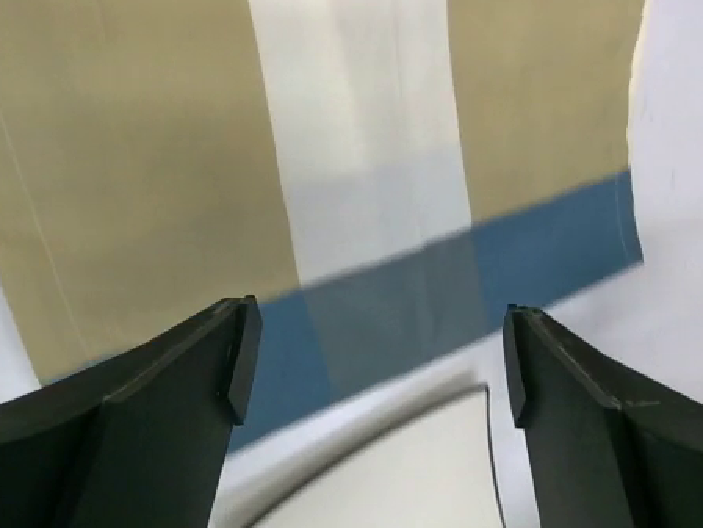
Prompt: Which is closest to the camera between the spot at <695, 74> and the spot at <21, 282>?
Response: the spot at <21, 282>

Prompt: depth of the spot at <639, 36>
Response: 48.5 centimetres

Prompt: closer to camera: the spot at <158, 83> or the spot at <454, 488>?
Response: the spot at <158, 83>

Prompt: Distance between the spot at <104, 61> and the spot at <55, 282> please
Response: 10.8 centimetres

